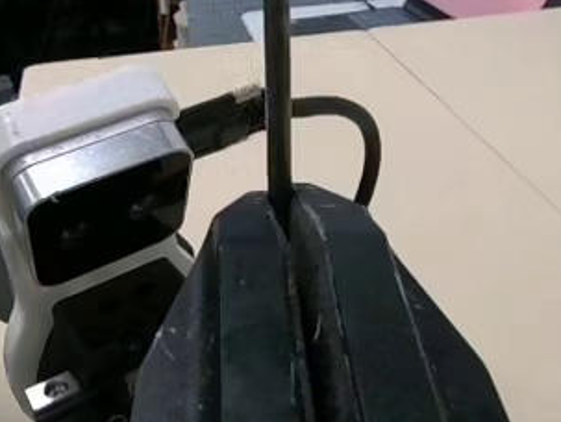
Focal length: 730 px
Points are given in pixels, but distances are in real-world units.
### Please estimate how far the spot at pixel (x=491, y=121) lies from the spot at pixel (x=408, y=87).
Best guess: 94mm.

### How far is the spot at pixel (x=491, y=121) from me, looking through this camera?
It's about 618mm away.

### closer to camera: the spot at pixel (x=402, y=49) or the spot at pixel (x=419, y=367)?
The spot at pixel (x=419, y=367) is closer to the camera.

